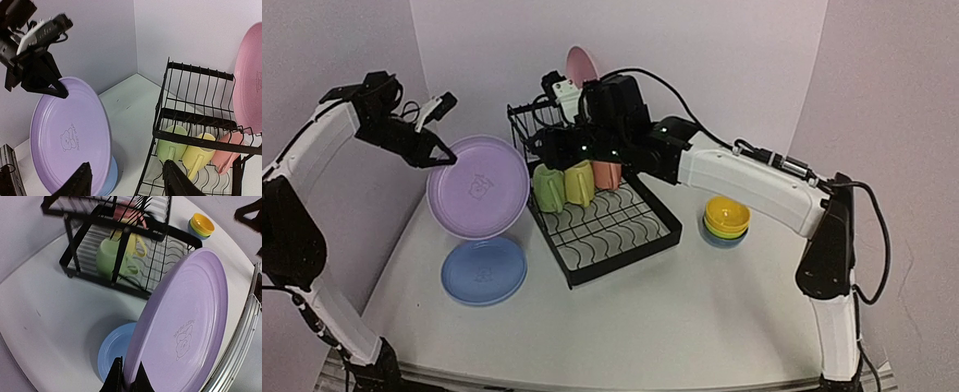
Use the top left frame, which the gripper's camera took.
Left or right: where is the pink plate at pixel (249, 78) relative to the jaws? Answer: right
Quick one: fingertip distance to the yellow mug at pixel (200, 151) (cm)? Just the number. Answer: 27
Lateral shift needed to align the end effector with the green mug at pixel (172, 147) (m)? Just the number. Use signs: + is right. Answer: 0.11
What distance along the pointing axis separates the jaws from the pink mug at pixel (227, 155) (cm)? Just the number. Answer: 13
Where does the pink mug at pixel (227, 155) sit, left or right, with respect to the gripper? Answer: right
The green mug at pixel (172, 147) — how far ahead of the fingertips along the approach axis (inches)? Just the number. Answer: 6
